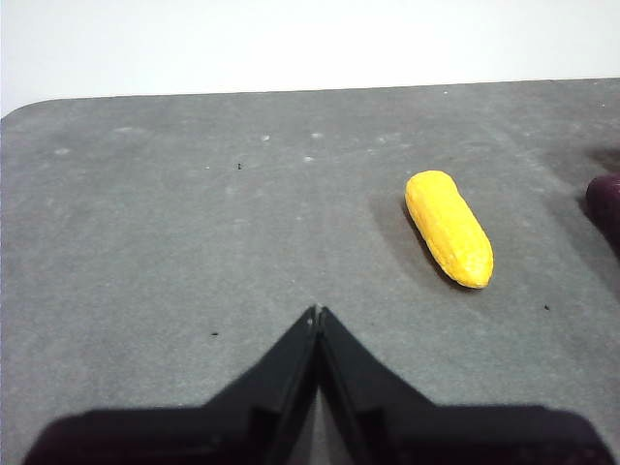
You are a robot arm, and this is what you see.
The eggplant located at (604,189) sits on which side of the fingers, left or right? Right, judging by the image.
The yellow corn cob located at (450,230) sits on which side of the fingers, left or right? Right, judging by the image.
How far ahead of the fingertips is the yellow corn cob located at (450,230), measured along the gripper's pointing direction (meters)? 0.179 m in the pointing direction.
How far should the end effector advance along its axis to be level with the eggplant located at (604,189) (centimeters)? Roughly 24.1 cm ahead of the tips.
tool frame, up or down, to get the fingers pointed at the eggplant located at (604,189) In the gripper's own frame, pointing straight at the eggplant located at (604,189) requires the gripper to move down.
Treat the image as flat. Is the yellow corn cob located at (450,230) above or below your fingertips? In the image, the yellow corn cob located at (450,230) is above the fingertips.
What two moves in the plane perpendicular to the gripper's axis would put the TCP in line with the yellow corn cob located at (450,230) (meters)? You'd move 0.095 m to the right and 0.036 m down.
